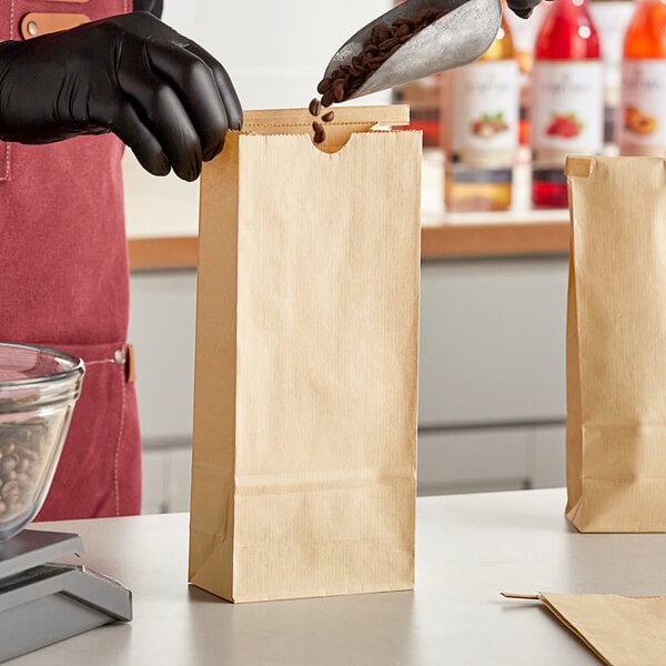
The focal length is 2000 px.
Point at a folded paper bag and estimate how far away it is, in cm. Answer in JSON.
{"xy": [306, 360], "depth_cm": 105.1}
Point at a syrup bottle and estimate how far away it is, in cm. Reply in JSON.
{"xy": [482, 130], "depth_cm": 193.2}
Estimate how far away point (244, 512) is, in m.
1.04
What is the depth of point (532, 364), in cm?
194.4
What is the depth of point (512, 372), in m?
1.94
